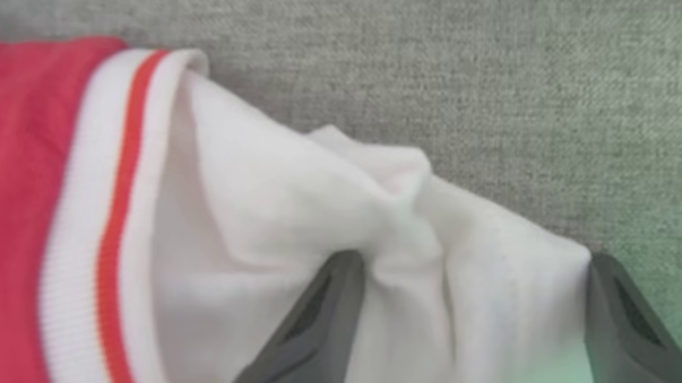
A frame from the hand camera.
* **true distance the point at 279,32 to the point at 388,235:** 4 cm.
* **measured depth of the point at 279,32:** 11 cm.
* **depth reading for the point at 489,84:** 10 cm.
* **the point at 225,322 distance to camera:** 10 cm.
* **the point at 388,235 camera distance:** 9 cm.
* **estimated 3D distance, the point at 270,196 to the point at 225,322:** 2 cm.
